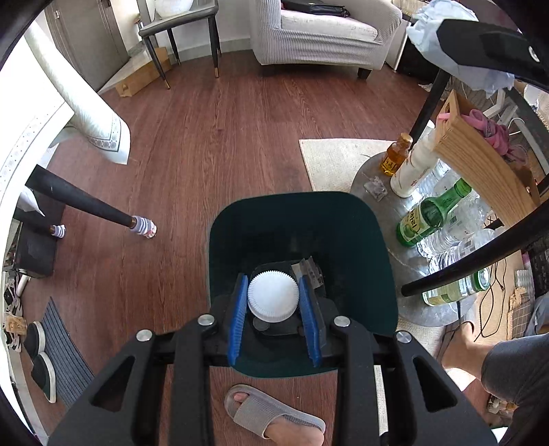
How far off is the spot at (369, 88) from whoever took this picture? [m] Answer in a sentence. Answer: In this image, the depth of the spot at (369, 88) is roughly 0.882 m.
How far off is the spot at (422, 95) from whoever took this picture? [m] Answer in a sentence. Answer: In this image, the depth of the spot at (422, 95) is roughly 0.924 m.
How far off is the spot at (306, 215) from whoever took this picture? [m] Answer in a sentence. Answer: In this image, the depth of the spot at (306, 215) is roughly 0.327 m.
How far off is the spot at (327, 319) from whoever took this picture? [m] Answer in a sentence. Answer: In this image, the depth of the spot at (327, 319) is roughly 0.083 m.
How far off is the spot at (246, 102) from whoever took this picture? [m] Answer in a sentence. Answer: In this image, the depth of the spot at (246, 102) is roughly 0.795 m.
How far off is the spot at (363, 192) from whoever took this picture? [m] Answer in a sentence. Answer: In this image, the depth of the spot at (363, 192) is roughly 0.449 m.
